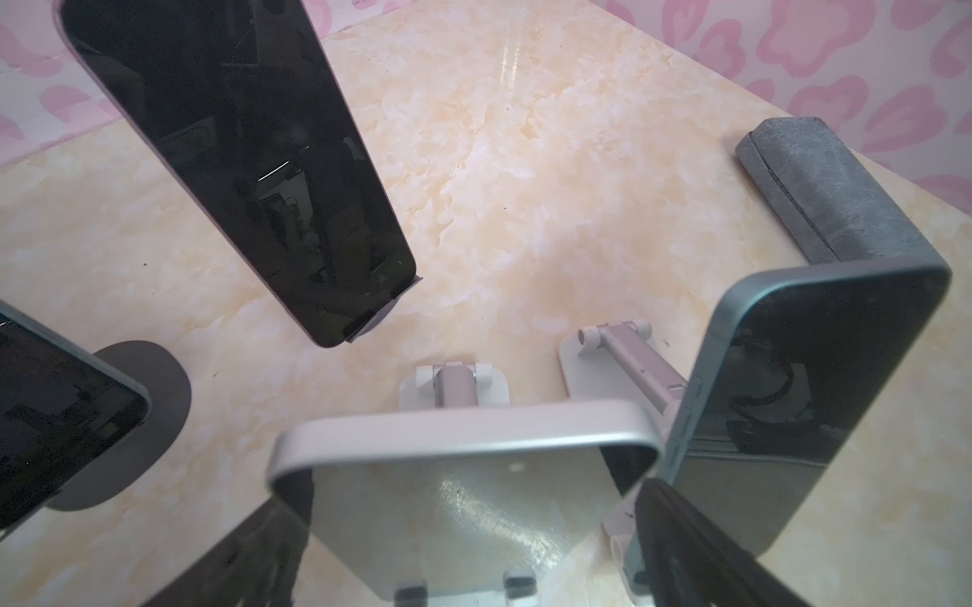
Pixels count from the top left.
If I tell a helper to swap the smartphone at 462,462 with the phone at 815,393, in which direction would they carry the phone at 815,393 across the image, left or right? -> left
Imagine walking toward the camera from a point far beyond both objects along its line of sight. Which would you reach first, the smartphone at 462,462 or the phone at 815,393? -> the phone
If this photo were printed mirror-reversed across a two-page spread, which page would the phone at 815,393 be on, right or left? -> left
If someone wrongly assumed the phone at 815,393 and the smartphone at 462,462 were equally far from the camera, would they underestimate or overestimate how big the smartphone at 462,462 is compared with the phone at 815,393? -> overestimate
